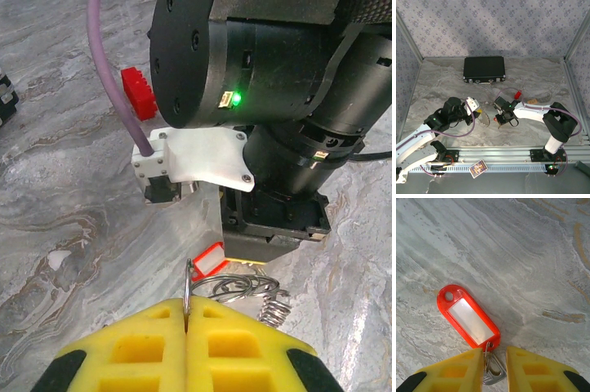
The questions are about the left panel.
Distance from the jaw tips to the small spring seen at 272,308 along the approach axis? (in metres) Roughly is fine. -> About 0.13 metres.
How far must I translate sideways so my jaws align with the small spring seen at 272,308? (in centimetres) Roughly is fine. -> Right 8 centimetres.
